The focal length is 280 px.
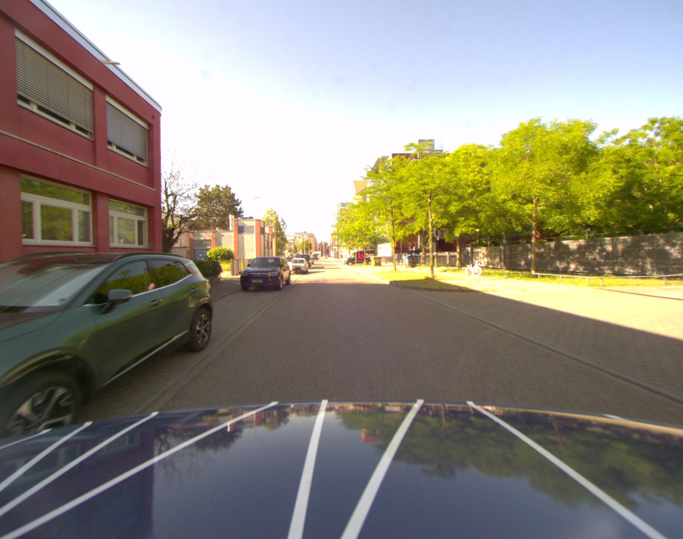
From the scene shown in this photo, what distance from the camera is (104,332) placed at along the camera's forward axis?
2.65m

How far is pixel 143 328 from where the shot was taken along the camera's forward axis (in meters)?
3.15

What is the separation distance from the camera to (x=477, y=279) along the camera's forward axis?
16705 mm

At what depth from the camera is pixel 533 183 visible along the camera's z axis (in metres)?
13.1

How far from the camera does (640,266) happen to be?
15.6 m

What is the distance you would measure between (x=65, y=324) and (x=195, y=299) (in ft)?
7.08

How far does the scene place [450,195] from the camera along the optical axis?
1530 cm

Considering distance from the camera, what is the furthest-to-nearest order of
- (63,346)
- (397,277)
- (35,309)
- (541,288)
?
(397,277) → (541,288) → (35,309) → (63,346)

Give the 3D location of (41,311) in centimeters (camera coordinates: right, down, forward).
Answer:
(-271, 38, 240)

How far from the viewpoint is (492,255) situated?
1129 inches

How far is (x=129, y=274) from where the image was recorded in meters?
3.26

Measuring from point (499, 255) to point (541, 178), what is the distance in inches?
632

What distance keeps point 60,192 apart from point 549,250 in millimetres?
27411

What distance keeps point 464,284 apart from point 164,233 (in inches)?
632

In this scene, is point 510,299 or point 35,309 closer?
point 35,309

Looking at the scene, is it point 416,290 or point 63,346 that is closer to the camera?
point 63,346

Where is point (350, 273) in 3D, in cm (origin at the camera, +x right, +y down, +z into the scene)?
(73, 33, 2512)

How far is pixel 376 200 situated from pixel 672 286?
53.4 ft

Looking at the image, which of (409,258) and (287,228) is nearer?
(409,258)

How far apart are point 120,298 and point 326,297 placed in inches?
317

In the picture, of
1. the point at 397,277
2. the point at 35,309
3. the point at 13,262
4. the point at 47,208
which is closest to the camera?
the point at 35,309

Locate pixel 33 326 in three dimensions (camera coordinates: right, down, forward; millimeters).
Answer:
(-2671, 490, 2309)

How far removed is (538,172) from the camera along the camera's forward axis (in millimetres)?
12942
